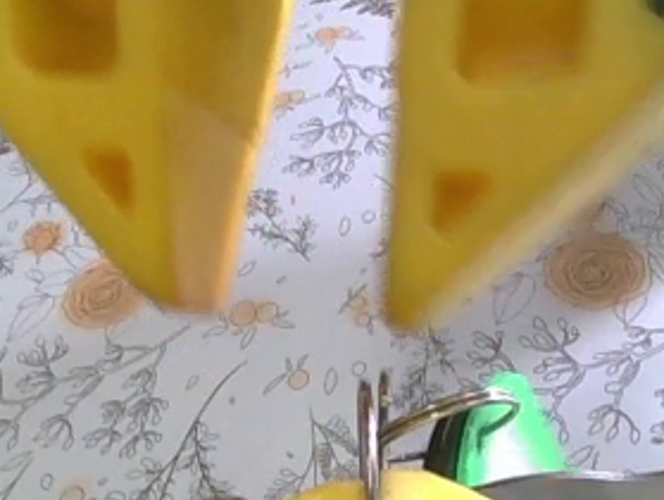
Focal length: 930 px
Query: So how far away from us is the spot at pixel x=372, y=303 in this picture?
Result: The camera is 36.9 centimetres from the spot at pixel x=372, y=303.
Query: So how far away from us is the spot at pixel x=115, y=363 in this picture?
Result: The camera is 37.3 centimetres from the spot at pixel x=115, y=363.
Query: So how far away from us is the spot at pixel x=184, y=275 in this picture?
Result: The camera is 8.7 centimetres from the spot at pixel x=184, y=275.
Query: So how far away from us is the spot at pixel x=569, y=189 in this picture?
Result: The camera is 7.7 centimetres from the spot at pixel x=569, y=189.
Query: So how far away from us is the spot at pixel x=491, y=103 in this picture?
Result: The camera is 7.4 centimetres from the spot at pixel x=491, y=103.
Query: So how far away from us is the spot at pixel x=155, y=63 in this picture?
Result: The camera is 8.0 centimetres from the spot at pixel x=155, y=63.
